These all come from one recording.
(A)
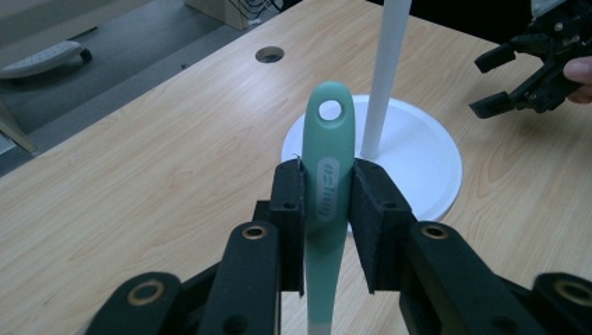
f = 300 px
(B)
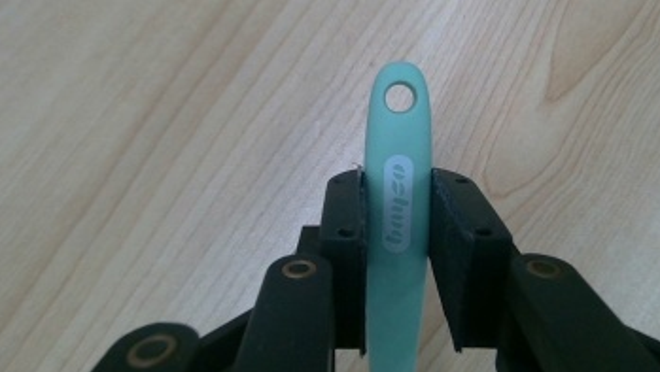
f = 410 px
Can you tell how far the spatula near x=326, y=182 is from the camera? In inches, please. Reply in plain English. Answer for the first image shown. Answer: Somewhere near 3.9 inches.
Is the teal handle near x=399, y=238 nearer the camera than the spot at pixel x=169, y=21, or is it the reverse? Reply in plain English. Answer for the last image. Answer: The teal handle near x=399, y=238.
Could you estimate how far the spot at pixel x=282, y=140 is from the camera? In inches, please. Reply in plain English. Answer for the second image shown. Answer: I'd say 6.5 inches.
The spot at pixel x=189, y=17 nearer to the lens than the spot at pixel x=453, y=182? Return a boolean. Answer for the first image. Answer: false
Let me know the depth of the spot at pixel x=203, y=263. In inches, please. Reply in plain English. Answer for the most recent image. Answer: It's roughly 6.5 inches from the lens.
